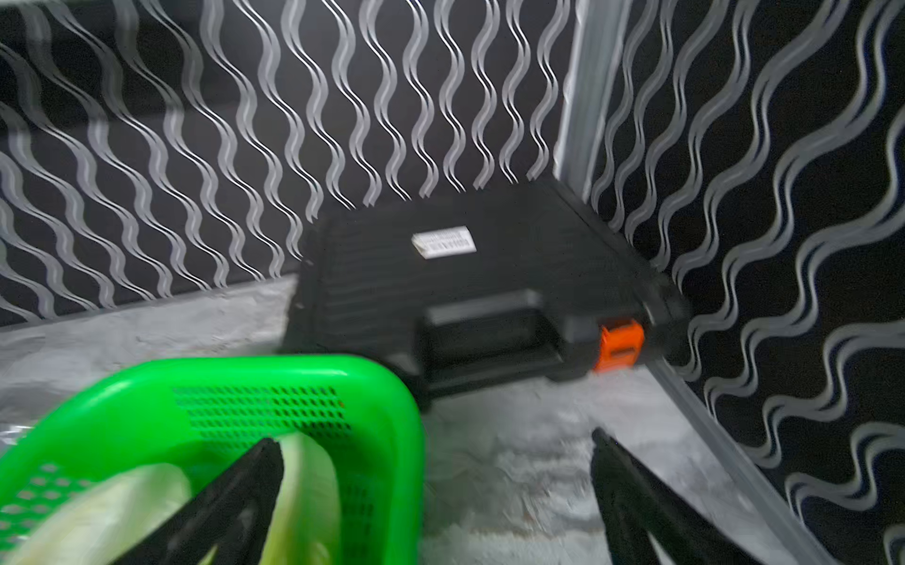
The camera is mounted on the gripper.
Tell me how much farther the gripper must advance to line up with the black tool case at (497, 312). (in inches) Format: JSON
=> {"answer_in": 7.6}
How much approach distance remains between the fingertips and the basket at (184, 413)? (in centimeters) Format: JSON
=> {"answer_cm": 12.1}
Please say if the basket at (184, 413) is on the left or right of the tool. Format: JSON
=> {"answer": "left"}
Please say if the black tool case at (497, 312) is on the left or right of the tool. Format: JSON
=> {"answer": "right"}
